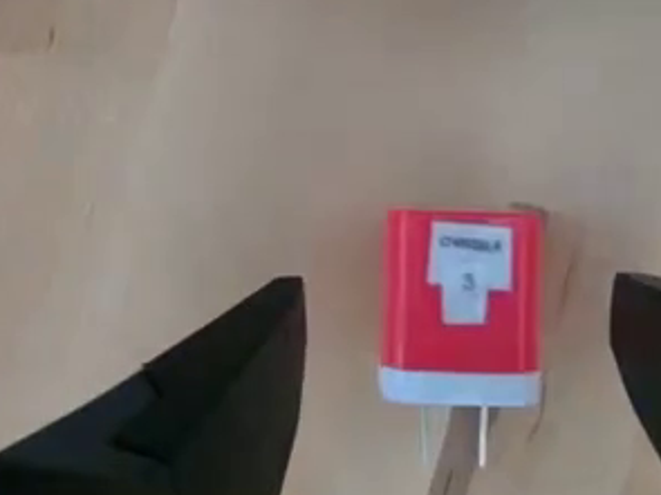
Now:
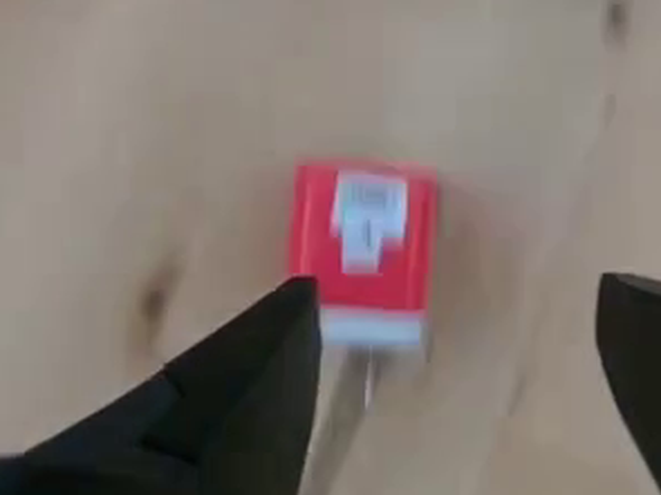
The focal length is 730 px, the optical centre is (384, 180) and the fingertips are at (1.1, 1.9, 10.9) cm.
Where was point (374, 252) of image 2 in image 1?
[479, 304]
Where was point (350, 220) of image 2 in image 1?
[449, 272]
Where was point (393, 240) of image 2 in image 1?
[499, 292]
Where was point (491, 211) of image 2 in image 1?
[605, 243]
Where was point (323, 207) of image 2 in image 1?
[418, 257]
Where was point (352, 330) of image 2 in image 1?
[460, 389]
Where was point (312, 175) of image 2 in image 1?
[404, 223]
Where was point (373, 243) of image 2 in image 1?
[477, 295]
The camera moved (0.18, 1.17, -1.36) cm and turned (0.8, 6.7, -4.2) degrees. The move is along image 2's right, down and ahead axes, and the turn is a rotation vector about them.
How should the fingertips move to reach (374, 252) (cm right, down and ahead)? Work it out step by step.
Same point in image 1: (479, 304)
Lens distortion: small
Corrected for the turn = (479, 304) rotated by (-0.8, -6.7, 4.2) degrees = (384, 317)
Disparity in y = 317 - 252 = 65 px
Pixels from centre = 317 - 180 = 137 px
Depth = (focal length × move down - pixels from centre × move ahead) / disparity = (730 × 1.17 - 137 × (-1.36)) / 65 = (854.1 - (-186.32)) / 65 = 1040.42 / 65 = 16.0 cm
Right of the camera = (x - centre x) × depth / focal length = (374 - 384) × 16.0 / 730 = -0.2 cm
Down from the camera = (y - centre y) × depth / focal length = (252 - 180) × 16.0 / 730 = 1.6 cm
Offset = (right, down, depth) - fingertips = (-0.2, 1.6, 16.0) - (1.1, 1.9, 10.9) = (-1.3, -0.3, 5.1) cm
Between the fingers? no
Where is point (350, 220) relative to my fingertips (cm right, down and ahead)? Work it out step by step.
Same point in image 1: (449, 272)
Lens distortion: small
Corrected for the turn = (449, 272) rotated by (-0.8, -6.7, 4.2) degrees = (356, 283)
Disparity in y = 283 - 220 = 63 px
Pixels from centre = 283 - 180 = 103 px
Depth = (focal length × move down - pixels from centre × move ahead) / disparity = (730 × 1.17 - 103 × (-1.36)) / 63 = (854.1 - (-140.08)) / 63 = 994.18 / 63 = 15.8 cm
Right of the camera = (x - centre x) × depth / focal length = (350 - 384) × 15.8 / 730 = -0.7 cm
Down from the camera = (y - centre y) × depth / focal length = (220 - 180) × 15.8 / 730 = 0.9 cm
Offset = (right, down, depth) - fingertips = (-0.7, 0.9, 15.8) - (1.1, 1.9, 10.9) = (-1.8, -1.0, 4.9) cm
Between the fingers? no
